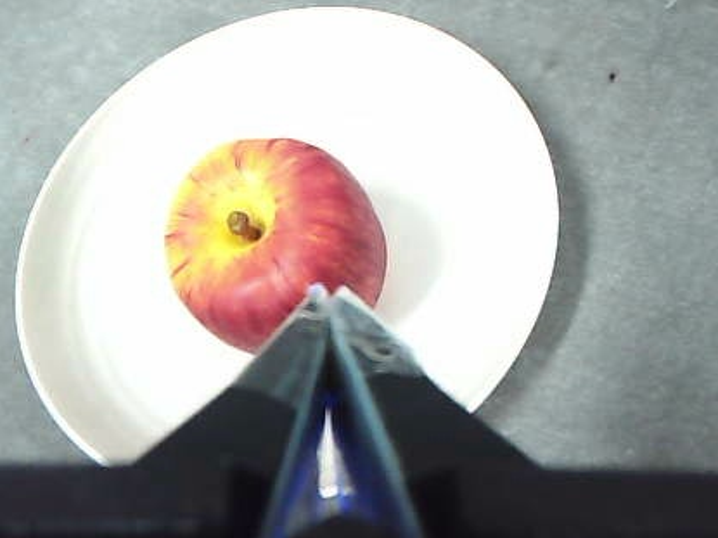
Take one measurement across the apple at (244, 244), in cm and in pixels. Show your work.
Physical size ~ 6.5 cm
Edge pixels: (170, 273), (367, 198)
Apparent size = sqrt((367 - 170)**2 + (273 - 198)**2) = 211 px
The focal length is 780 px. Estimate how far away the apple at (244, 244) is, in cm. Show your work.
Depth = focal length * physical size / apparent size = 780 * 6.5 / 211 = 24.0 cm
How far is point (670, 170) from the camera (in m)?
0.286
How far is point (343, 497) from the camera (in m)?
0.112
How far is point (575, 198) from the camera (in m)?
0.289
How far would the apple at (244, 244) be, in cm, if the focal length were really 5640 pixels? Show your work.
Depth = focal length * physical size / apparent size = 5640 * 6.5 / 211 = 173.7 cm
